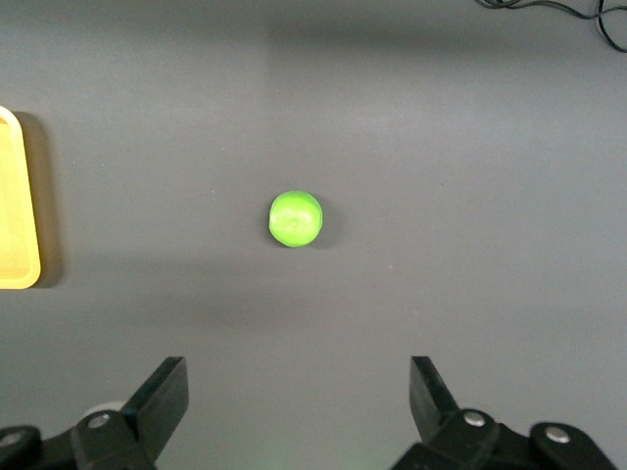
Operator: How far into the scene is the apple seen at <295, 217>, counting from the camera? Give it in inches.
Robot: Close to 19.5 in.
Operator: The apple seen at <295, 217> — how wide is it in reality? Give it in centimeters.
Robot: It measures about 7.3 cm.
